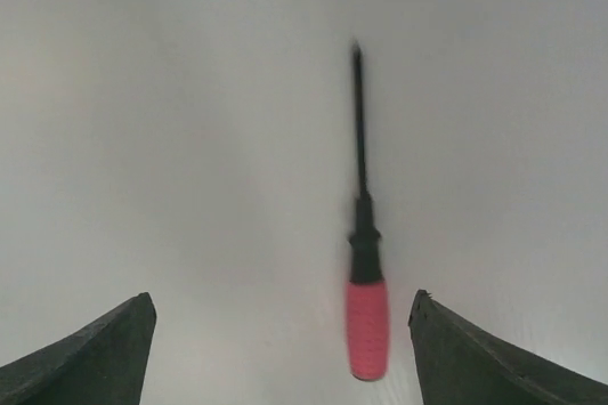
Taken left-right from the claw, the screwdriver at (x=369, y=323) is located 4.3 cm right.
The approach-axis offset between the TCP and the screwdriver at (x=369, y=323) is 4.7 cm.
